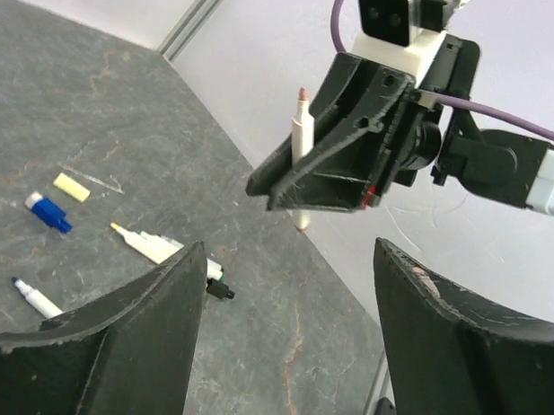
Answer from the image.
- Sideways distance, fingertips to the white pen at (36,298)? [centimetres]
- 17.8 cm left.
- how much further does the gripper need to advance to be level with the white pen at (36,298)
[centimetres]
- Approx. 3.8 cm.
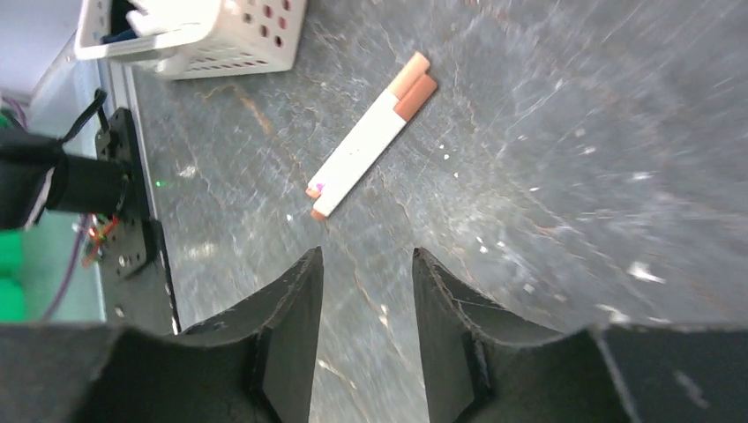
- Sideways distance, fingertips to the brown cap at (424,87)? [centimetres]
- 3.5 cm right.
- how much further does the gripper need to advance to be level with the white basket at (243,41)
[centimetres]
- Approx. 18.1 cm.
